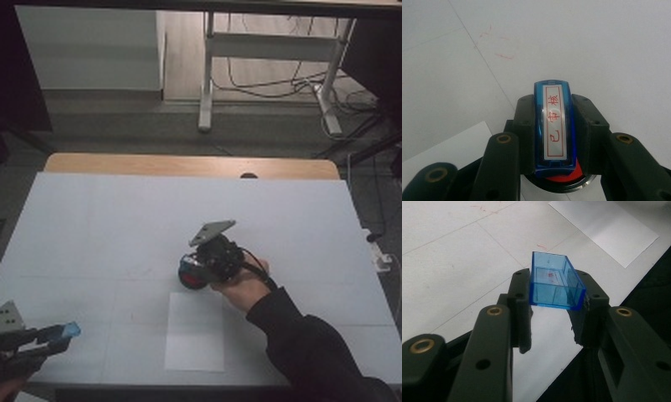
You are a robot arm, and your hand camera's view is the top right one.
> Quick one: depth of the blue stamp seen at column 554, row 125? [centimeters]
8.5
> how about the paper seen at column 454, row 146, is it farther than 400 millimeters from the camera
no
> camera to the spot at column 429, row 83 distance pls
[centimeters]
16.8
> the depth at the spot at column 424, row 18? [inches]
7.9
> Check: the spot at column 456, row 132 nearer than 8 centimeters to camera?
no
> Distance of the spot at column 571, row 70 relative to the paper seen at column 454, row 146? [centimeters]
12.6
